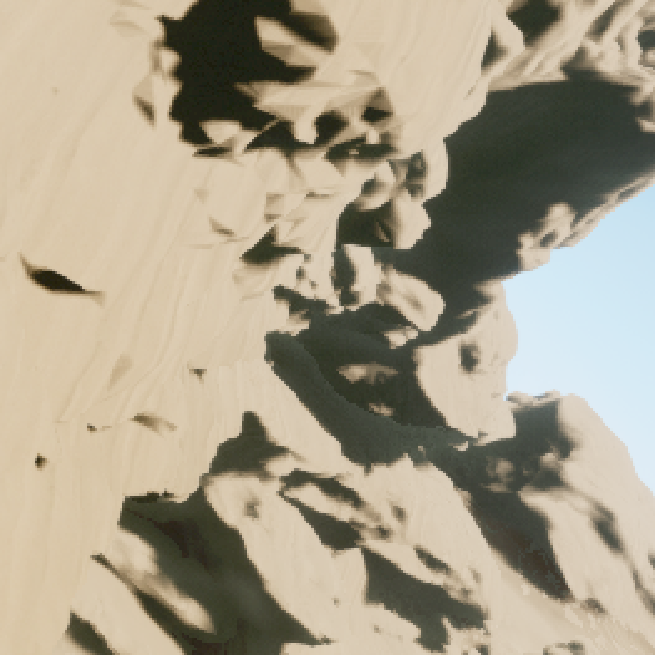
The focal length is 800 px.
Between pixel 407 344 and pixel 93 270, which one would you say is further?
pixel 407 344

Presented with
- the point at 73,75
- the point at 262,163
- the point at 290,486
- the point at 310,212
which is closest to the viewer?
the point at 73,75

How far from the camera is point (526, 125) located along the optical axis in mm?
43766

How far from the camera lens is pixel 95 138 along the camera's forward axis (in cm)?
1486

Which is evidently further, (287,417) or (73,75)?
(287,417)

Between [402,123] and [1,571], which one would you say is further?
[402,123]

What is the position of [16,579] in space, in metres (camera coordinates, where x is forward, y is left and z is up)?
(11.99, 3.86, -2.99)

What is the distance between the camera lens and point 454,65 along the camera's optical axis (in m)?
21.2

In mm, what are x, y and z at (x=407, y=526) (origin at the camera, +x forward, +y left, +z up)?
(58758, -5910, -12796)

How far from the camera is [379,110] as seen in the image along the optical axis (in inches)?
737

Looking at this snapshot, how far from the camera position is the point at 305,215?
68.1 feet

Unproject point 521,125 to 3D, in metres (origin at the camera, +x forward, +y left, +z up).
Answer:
(43.78, -11.26, 11.67)

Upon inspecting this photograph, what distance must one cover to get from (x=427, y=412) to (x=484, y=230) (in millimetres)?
13612

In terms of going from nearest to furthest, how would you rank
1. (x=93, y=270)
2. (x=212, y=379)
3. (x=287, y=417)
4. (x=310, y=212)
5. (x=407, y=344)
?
(x=93, y=270)
(x=310, y=212)
(x=212, y=379)
(x=287, y=417)
(x=407, y=344)

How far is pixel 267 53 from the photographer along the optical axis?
16.2 meters

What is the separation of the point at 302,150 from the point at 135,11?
5836 mm

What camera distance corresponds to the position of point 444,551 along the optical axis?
59940 millimetres

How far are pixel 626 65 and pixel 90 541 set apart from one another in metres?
39.7

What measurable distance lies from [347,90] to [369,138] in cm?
194

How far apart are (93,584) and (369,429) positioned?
26.3 meters

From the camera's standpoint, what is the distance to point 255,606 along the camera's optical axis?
43.2 meters

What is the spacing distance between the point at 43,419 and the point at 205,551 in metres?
33.6

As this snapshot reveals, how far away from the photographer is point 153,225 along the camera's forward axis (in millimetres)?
15866
